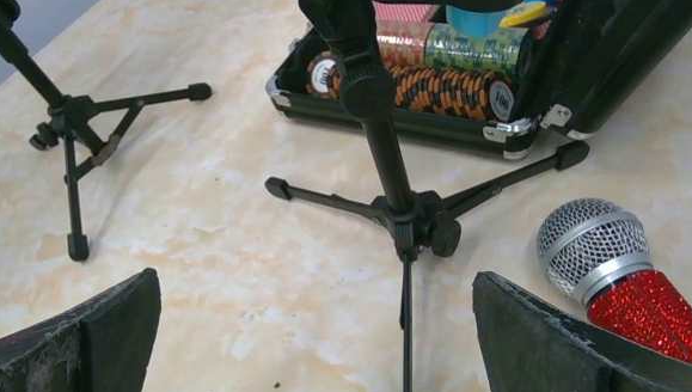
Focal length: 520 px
When the surface at column 337, row 222 and the surface at column 106, row 106 are compared by camera distance, the farther is the surface at column 106, row 106.
When the surface at column 636, row 65 and the surface at column 665, row 163 are compared by camera distance, the farther is the surface at column 665, row 163.
When the surface at column 193, row 198 and the surface at column 317, row 279 are compared by camera distance, the farther is the surface at column 193, row 198.
The distance from the camera to the surface at column 422, row 328 comes out to 11.4 inches.
